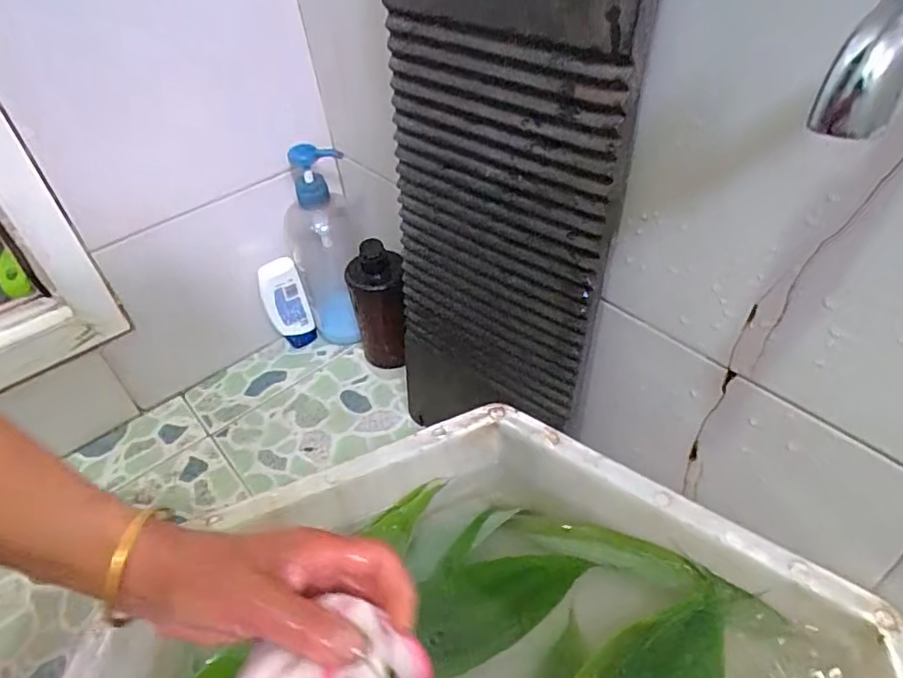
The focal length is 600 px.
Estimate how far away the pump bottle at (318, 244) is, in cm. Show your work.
Edges: (305, 142), (339, 344)
True size ~ 24.0 cm
Apparent size = sqrt((339 - 305)**2 + (344 - 142)**2) = 205 px
Distance = focal length * true size / apparent size = 600 * 24.0 / 205 = 70.2 cm
